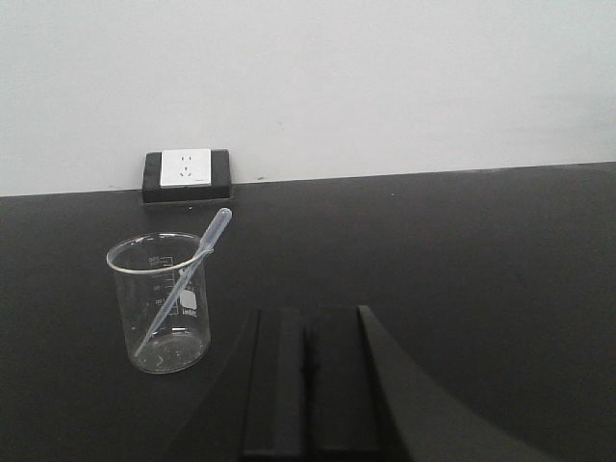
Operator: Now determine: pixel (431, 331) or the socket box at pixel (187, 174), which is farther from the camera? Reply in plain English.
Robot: Between pixel (431, 331) and the socket box at pixel (187, 174), the object deeper in the scene is the socket box at pixel (187, 174).
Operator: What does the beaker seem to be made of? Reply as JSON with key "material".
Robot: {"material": "glass"}
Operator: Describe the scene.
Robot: A clear beaker with a thin rod leaning in it stands on a dark tabletop. Behind it, a black box with a white power socket sits near the table's back edge, in front of a pale wall. The rest of the table is mostly empty, with dark, blurry shapes at the bottom of the view.
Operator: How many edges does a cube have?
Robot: Twelve edges
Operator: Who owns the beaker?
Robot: Can't tell from the photo.
